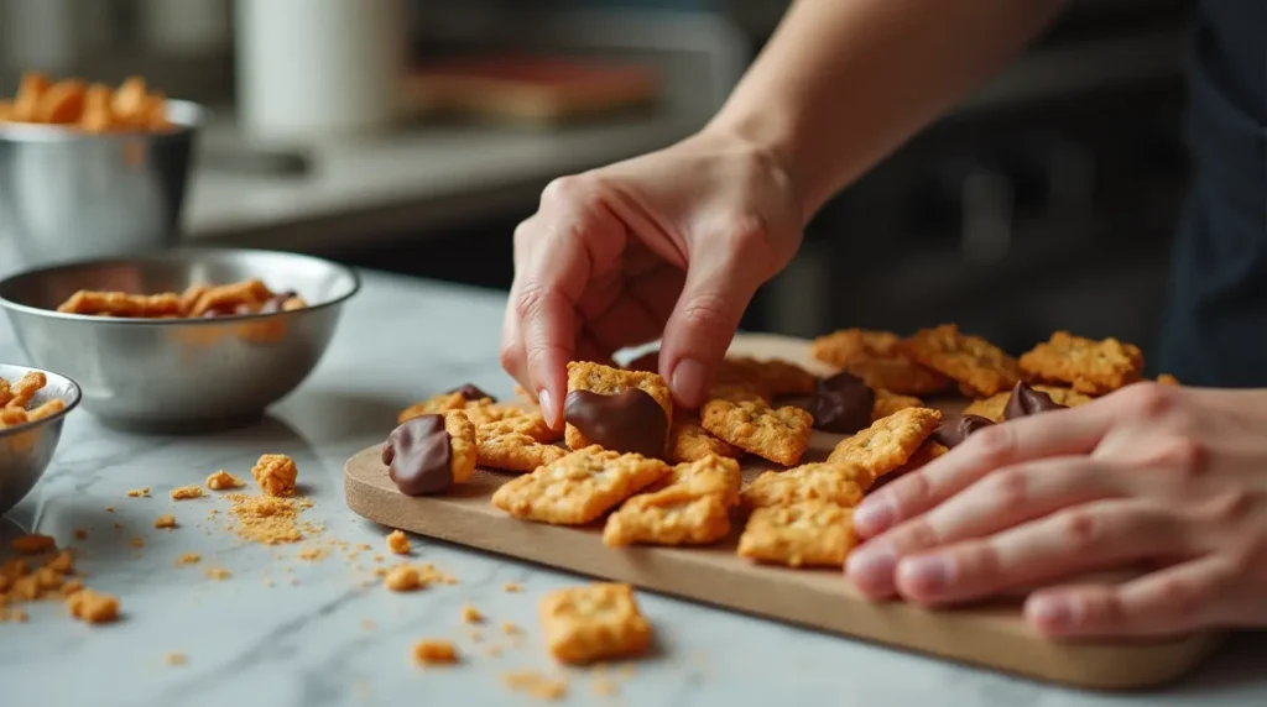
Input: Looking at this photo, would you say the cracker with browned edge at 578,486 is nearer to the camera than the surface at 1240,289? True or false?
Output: true
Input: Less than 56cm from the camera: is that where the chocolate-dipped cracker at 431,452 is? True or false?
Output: false
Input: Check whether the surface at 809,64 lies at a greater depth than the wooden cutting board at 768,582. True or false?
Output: true
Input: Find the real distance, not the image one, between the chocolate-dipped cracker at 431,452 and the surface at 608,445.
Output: I get 63mm.
